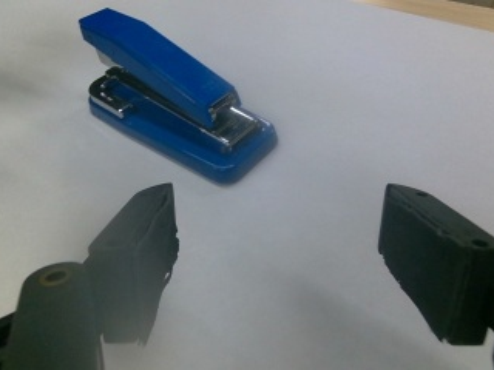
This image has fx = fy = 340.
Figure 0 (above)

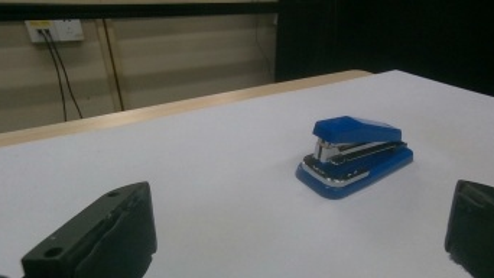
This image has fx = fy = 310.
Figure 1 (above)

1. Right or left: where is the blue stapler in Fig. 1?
Right.
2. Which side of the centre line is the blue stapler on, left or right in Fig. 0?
Left.
